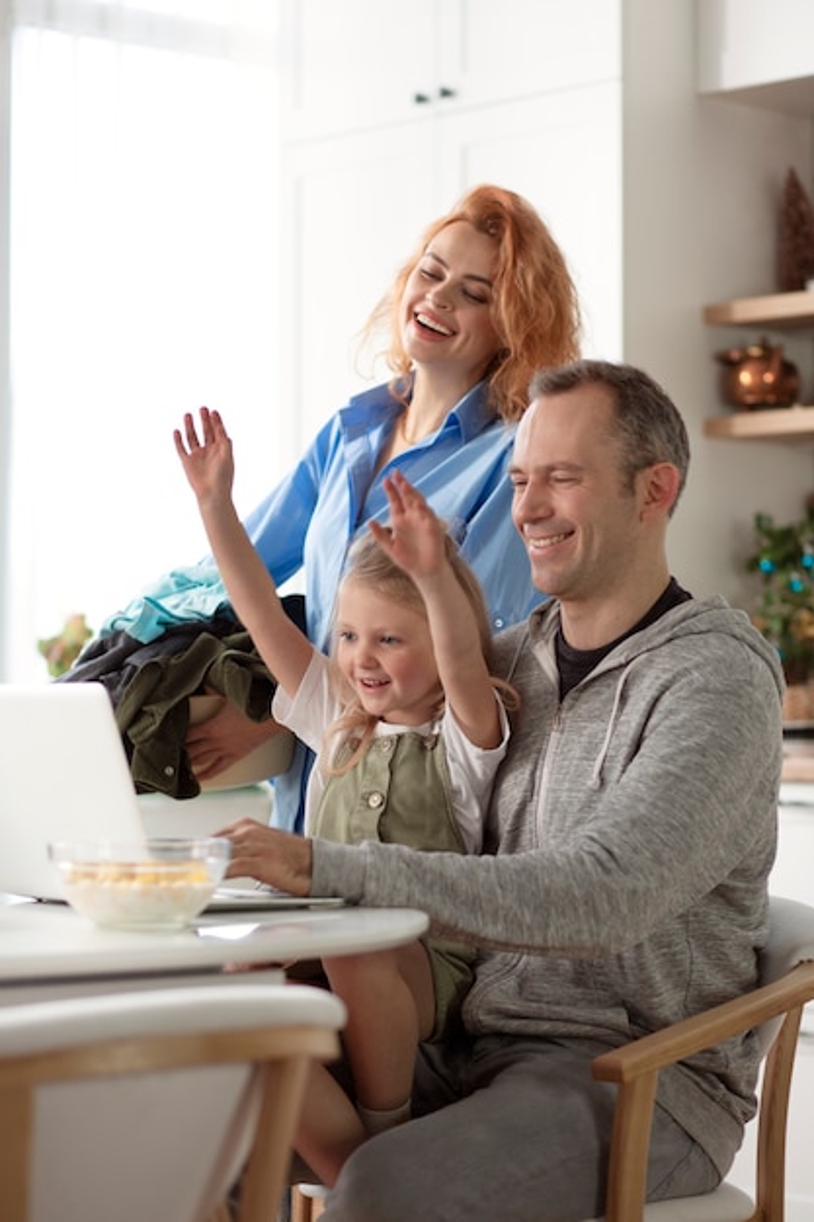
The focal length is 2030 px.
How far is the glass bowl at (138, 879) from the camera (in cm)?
170.0
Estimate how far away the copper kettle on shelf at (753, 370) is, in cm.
428.9
